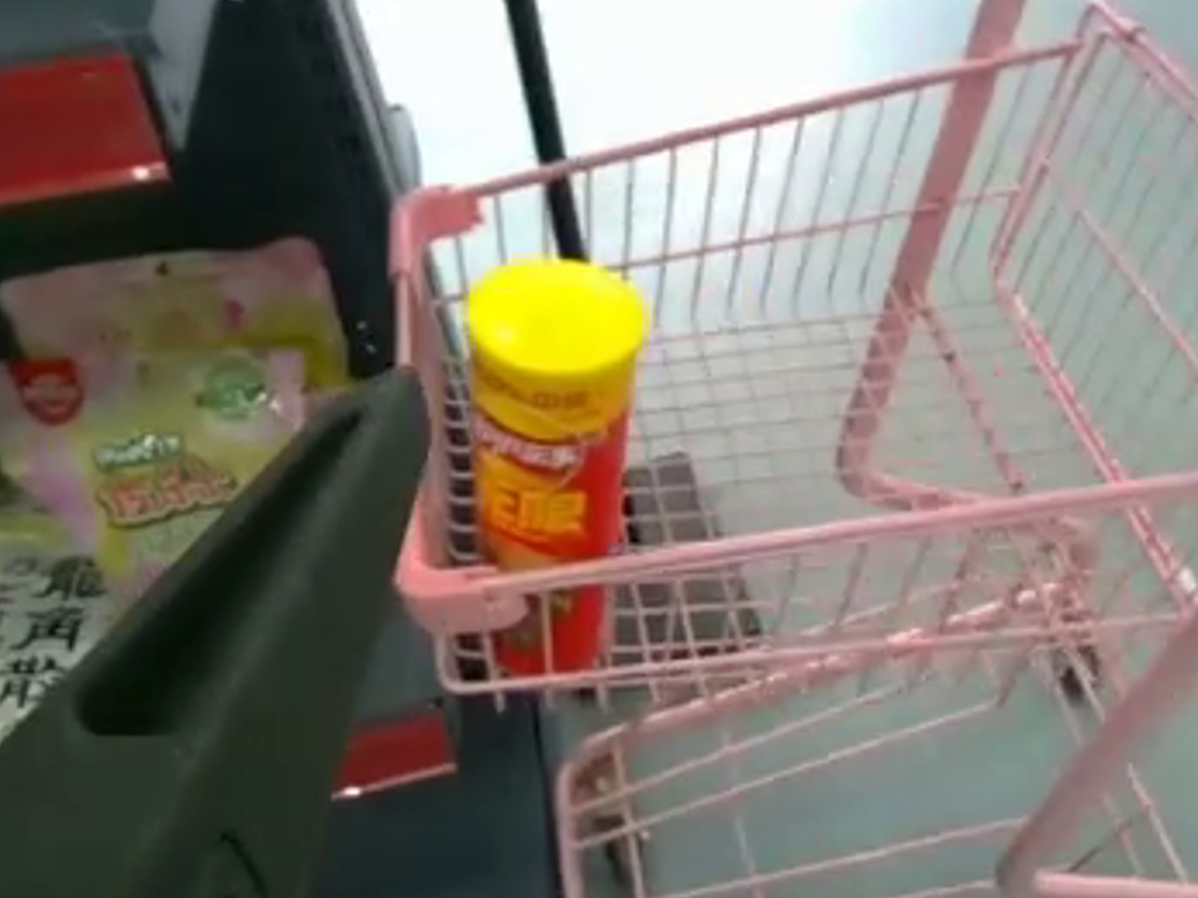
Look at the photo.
width of the yellow lid (mm) ... 67
